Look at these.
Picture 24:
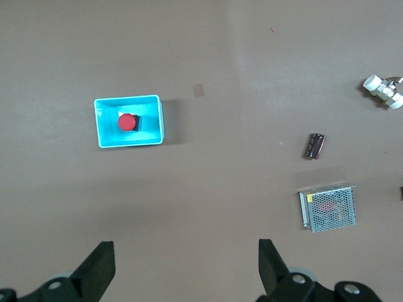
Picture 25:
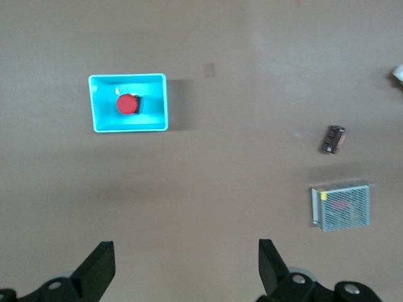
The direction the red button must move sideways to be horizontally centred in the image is right.
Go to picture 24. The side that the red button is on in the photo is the left.
